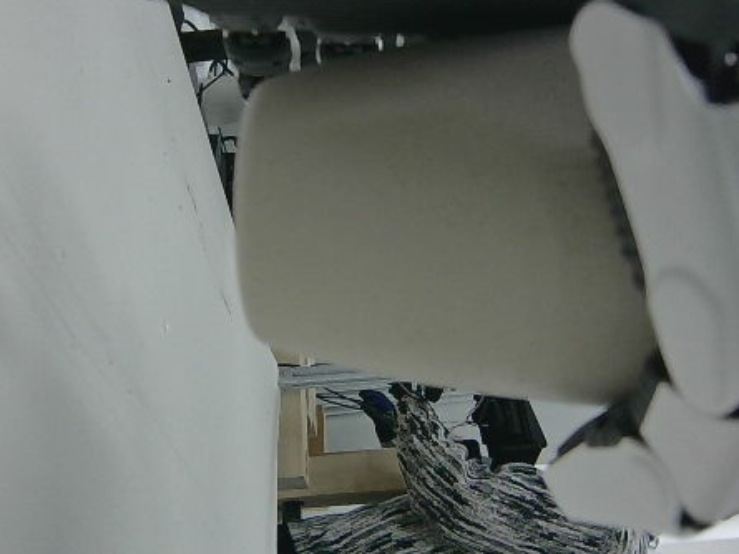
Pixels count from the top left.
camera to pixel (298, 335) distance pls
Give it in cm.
The camera is 12.3 centimeters from pixel (298, 335).
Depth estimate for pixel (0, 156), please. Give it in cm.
Looks like 35.5 centimeters.
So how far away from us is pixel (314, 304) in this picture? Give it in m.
0.117 meters or so.
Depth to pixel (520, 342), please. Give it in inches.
I'd say 4.1 inches.
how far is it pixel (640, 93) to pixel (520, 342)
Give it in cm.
~4.0 centimeters
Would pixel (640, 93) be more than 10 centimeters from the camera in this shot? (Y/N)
N
